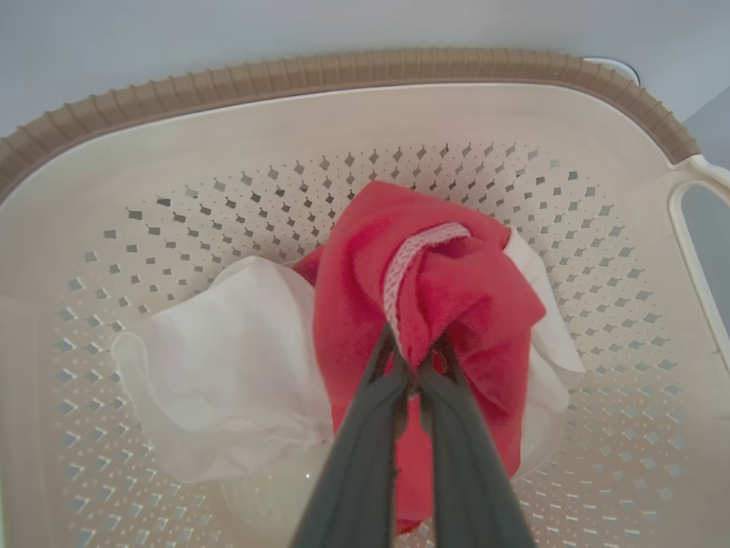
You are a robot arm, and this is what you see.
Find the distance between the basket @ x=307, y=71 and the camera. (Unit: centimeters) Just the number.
17.2
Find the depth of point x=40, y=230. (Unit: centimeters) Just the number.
19.9
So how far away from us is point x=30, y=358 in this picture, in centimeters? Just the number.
20.2
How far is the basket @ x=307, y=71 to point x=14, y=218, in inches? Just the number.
6.0
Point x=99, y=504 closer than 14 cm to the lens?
No
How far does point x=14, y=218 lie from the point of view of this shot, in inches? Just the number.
7.4
